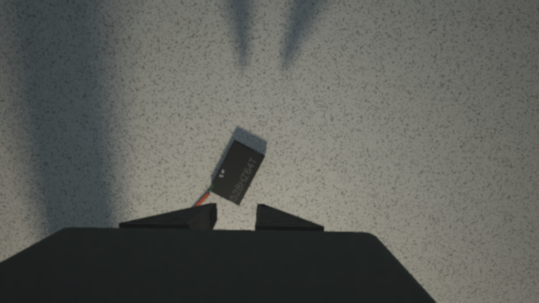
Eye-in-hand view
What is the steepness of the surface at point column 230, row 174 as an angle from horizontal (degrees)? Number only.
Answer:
0
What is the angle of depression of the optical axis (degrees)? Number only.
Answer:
83
